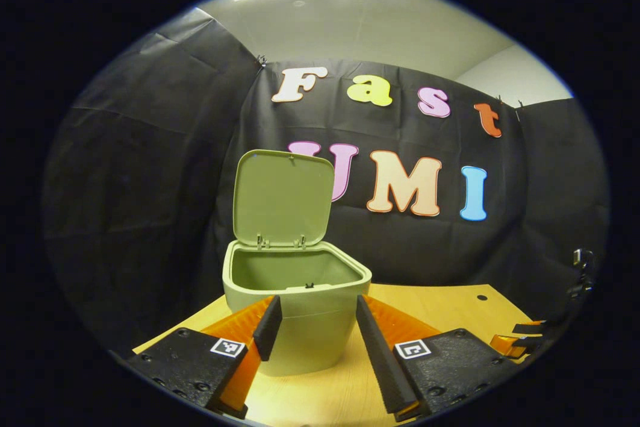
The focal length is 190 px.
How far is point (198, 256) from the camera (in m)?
0.711
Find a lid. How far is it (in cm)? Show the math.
Pixel: (285, 180)
Endpoints: (234, 194), (330, 206)
Size in pixels = √((330 - 234)² + (206 - 194)²) = 97 px
Actual size ≈ 17.4 cm
Depth = focal length × actual size / size in pixels = 190 × 17.4 / 97 = 34.1 cm
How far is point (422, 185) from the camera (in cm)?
70.9
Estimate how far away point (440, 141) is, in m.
0.684
